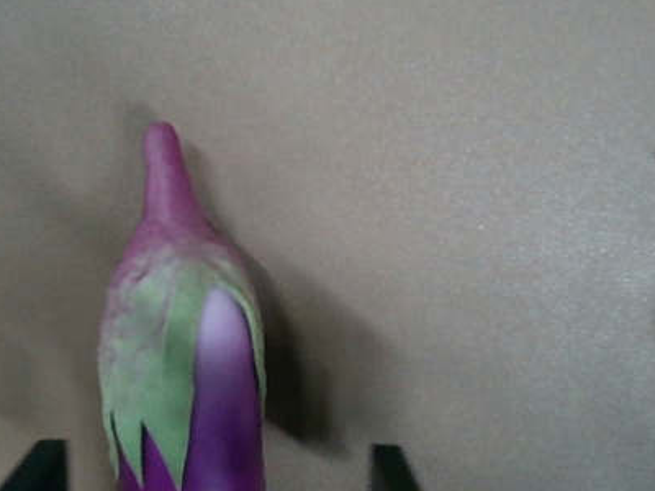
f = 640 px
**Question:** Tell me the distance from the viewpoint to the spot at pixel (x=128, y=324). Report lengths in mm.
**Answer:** around 126 millimeters

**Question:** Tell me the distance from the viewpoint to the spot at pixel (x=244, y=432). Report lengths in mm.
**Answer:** around 132 millimeters

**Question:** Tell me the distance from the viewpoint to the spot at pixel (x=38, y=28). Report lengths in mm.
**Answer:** around 142 millimeters

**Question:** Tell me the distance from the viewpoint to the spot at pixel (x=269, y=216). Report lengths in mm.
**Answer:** around 153 millimeters

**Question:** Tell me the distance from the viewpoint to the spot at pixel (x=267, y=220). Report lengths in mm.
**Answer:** around 153 millimeters

